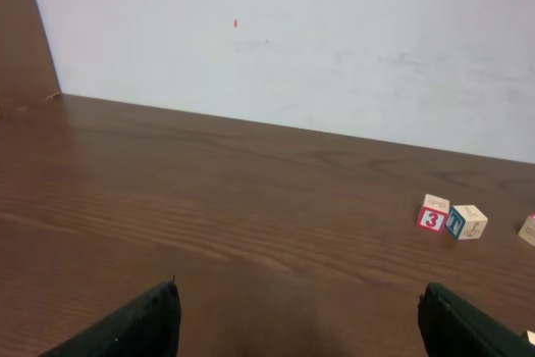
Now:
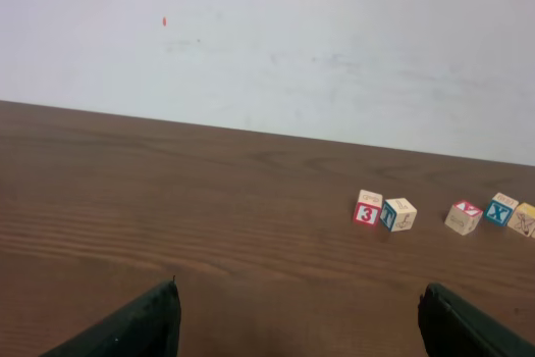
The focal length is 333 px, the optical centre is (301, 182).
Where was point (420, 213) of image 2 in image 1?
[491, 222]
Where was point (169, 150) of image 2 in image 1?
[235, 147]
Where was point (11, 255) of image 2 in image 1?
[100, 236]
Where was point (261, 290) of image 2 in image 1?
[322, 288]
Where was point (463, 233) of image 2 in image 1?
out of view
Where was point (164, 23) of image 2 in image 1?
[235, 25]
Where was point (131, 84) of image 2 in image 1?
[203, 83]
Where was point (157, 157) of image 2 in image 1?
[224, 153]
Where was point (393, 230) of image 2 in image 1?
[460, 238]
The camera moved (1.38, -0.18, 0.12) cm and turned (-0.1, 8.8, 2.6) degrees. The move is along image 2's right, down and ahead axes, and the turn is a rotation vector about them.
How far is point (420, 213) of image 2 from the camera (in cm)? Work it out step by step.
Match in image 1: (491, 222)
Lens distortion: small
With the camera's turn undone = (491, 222) rotated by (0.1, -8.8, -2.6) degrees = (430, 212)
Parallax in x = 430 − 420 = 10 px
Pixels from centre = 430 − 301 = 129 px
Depth = (focal length × move right − pixels from centre × move ahead) ÷ parallax = (333 × 1.38 − 129 × 0.12) ÷ 10 = (459.54 − 15.48) ÷ 10 = 444.06 ÷ 10 = 44.4 cm
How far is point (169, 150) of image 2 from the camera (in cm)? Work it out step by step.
Match in image 1: (235, 147)
Lens distortion: small
With the camera's turn undone = (235, 147) rotated by (0.1, -8.8, -2.6) degrees = (178, 149)
Parallax in x = 178 − 169 = 9 px, too small to triangulate
Depth ≈ 50.4 cm
